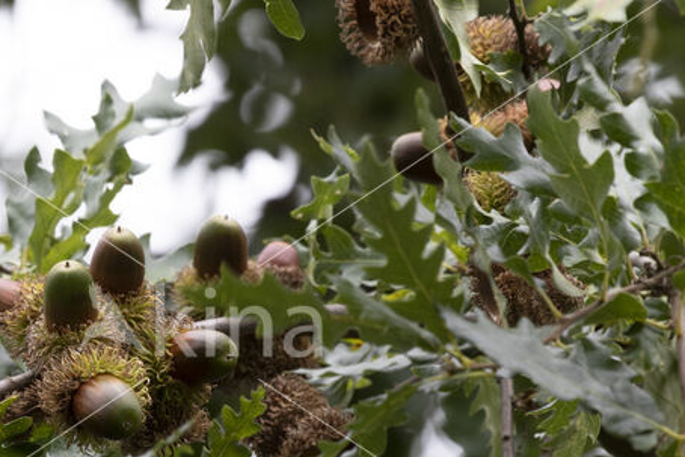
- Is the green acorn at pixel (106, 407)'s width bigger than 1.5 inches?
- no
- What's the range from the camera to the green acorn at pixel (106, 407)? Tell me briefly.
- 19.8 inches, roughly.
